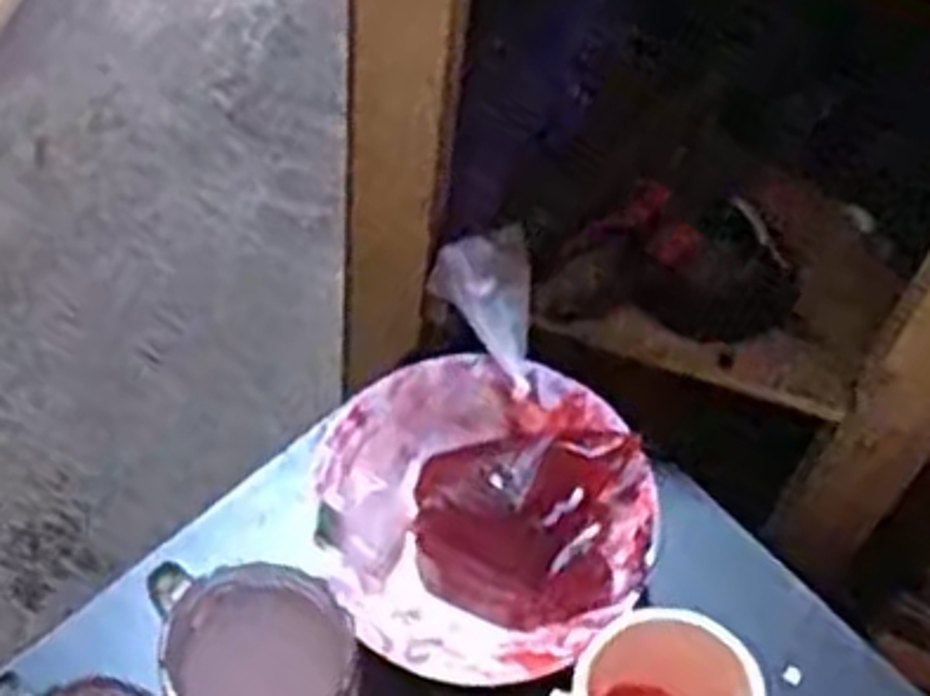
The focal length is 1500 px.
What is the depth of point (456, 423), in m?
0.660
